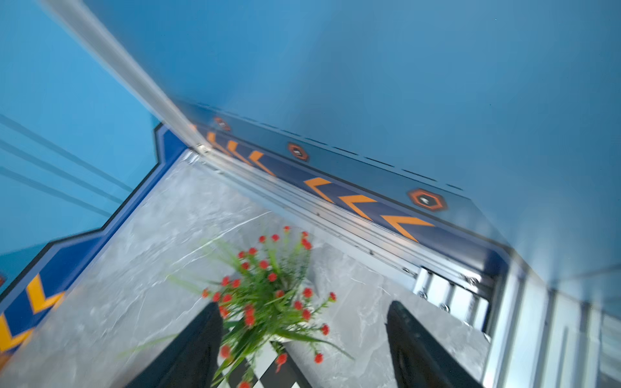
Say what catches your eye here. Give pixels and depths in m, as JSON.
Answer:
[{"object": "red-flowered pot", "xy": [265, 295], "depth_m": 0.228}]

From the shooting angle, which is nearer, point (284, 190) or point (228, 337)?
point (228, 337)

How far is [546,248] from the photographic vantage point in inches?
8.57

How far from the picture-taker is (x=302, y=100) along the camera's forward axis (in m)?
0.25

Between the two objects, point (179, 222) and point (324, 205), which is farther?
point (179, 222)

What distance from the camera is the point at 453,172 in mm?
205

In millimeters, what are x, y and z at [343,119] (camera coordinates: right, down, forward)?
(43, -71, 234)

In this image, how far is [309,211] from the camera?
442 mm

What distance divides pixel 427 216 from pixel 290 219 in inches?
9.47

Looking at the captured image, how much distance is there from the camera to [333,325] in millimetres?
321

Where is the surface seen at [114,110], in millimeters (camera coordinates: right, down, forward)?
(-428, -166, 491)

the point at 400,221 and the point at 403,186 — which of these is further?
the point at 400,221

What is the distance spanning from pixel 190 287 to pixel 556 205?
0.51 meters

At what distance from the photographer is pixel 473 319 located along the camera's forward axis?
294mm

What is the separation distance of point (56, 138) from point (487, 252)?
0.77 m

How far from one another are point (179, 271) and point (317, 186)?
0.32 m

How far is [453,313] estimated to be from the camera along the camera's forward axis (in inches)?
11.92

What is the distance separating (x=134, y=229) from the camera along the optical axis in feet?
1.74
